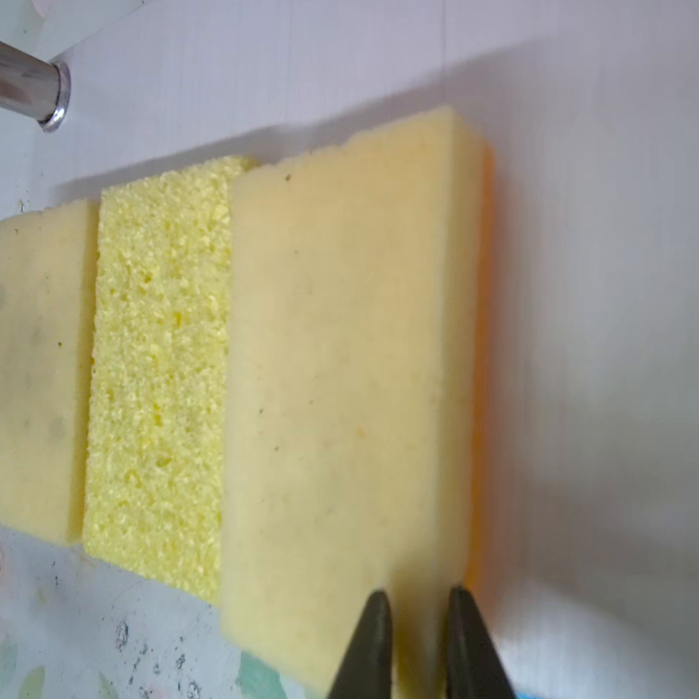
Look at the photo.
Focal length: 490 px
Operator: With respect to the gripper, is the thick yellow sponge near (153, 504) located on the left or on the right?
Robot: Looks like left.
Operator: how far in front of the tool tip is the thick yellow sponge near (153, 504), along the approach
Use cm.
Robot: 5.5 centimetres in the pointing direction.
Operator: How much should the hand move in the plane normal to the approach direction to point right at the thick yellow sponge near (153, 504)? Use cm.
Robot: Go 8.7 centimetres left and 2.9 centimetres down.
